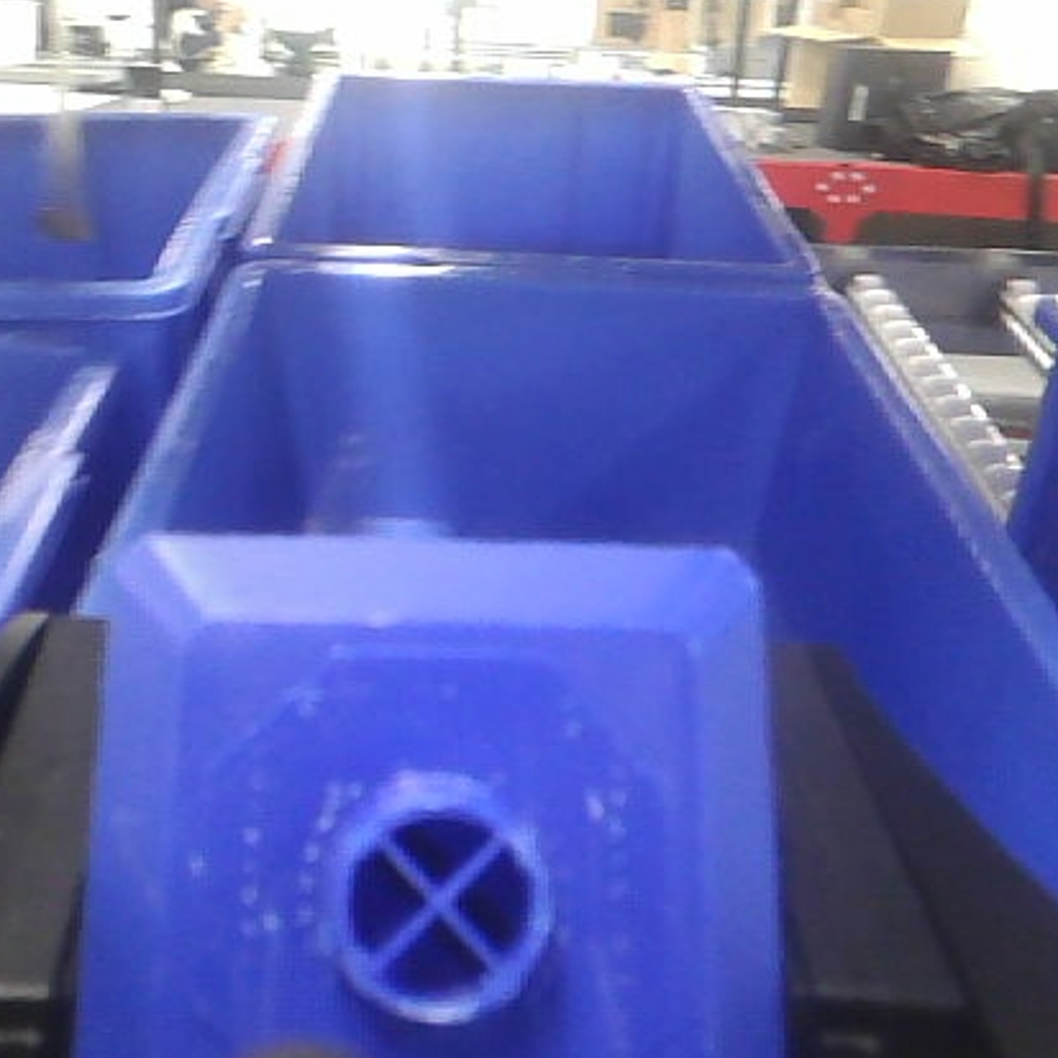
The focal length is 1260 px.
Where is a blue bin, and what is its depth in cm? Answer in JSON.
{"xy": [403, 167], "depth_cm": 114.8}
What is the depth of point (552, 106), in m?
1.119
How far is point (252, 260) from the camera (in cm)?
73.5
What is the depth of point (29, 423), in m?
0.635
